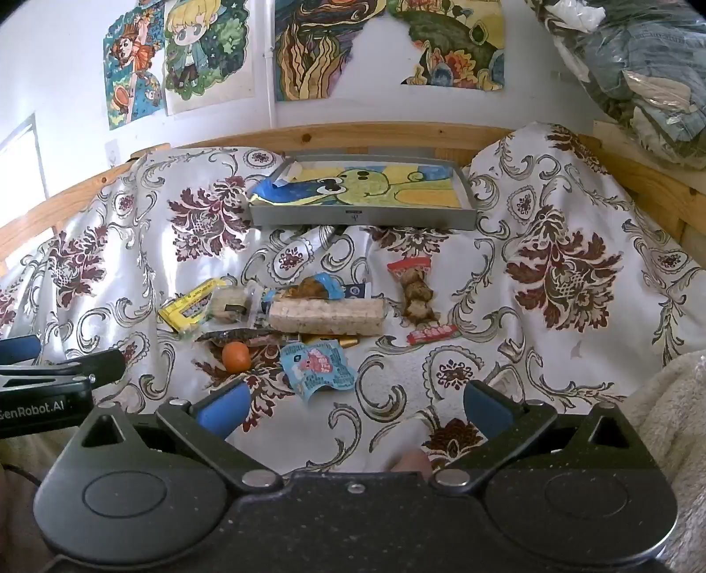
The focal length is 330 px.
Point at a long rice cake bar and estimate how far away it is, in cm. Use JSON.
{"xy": [290, 315], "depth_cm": 36.0}
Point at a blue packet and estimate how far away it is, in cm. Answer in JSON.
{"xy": [312, 366], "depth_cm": 30.9}
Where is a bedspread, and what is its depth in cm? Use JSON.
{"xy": [567, 293], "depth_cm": 32.1}
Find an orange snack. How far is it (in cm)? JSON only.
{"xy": [236, 361], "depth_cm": 33.3}
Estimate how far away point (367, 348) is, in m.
0.349
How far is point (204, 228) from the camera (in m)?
0.495
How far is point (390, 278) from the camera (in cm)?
44.7
